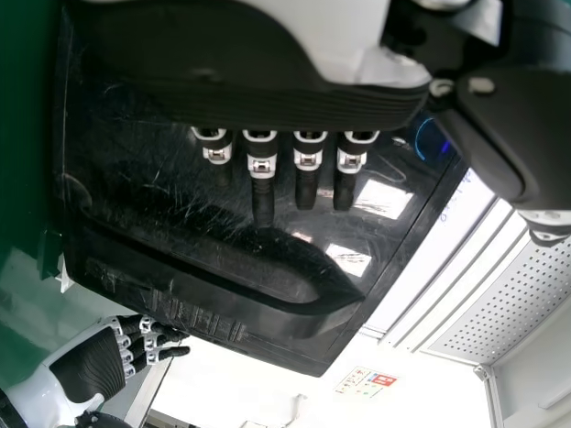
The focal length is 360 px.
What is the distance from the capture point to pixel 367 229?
19.8cm

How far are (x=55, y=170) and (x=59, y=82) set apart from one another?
68 mm

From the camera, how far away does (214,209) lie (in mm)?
223

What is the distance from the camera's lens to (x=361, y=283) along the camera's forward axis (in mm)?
217

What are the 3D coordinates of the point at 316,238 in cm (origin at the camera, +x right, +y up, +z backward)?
(1.8, -1.5, -21.0)

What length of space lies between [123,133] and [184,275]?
0.327ft

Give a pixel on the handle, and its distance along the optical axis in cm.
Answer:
(225, 284), 22.5 cm

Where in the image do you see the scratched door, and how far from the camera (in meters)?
(170, 193), 0.225 meters

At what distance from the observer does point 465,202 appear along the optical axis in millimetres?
519

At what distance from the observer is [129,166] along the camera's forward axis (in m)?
0.221

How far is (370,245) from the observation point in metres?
0.202

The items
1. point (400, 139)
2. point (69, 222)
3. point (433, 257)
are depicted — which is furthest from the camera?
point (433, 257)

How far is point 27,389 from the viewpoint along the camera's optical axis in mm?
227

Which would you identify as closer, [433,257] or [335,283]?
[335,283]

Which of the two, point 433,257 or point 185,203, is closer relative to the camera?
point 185,203

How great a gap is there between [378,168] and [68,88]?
20.1 centimetres

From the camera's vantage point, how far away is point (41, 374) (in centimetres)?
24.1

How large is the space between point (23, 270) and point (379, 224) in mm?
303

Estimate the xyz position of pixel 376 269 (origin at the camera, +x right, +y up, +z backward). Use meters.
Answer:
(0.054, -0.034, -0.210)
